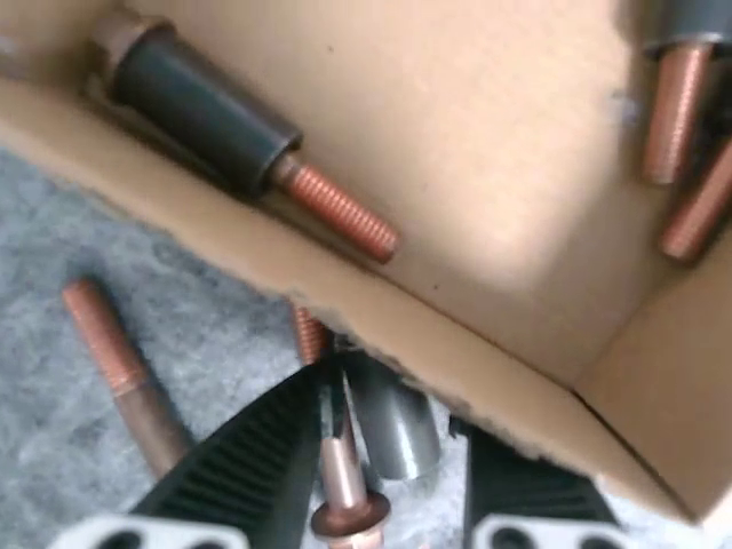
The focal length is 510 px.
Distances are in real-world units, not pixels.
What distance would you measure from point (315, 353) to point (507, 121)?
0.075 meters

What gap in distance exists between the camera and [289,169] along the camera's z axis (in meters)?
0.120

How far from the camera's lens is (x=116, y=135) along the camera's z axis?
4.37 inches

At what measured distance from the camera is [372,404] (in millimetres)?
130

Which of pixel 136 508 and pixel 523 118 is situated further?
pixel 523 118

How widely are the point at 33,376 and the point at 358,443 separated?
88mm

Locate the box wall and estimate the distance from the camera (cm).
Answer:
(459, 343), 11.7 cm

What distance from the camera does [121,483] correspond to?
0.463ft

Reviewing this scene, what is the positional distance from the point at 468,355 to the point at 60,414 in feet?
0.362

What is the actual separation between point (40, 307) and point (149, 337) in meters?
0.029

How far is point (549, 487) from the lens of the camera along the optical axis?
0.085 m

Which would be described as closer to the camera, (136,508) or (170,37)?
(136,508)

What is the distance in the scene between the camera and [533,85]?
0.123 metres

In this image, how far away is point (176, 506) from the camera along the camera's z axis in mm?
78

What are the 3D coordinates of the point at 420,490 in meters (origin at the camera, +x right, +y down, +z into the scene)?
(0.010, 0.058, 0.140)

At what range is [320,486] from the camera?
0.465ft

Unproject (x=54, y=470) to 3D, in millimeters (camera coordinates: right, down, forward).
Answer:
(-90, 54, 141)

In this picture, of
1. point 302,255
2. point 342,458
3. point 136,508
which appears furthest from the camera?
point 342,458
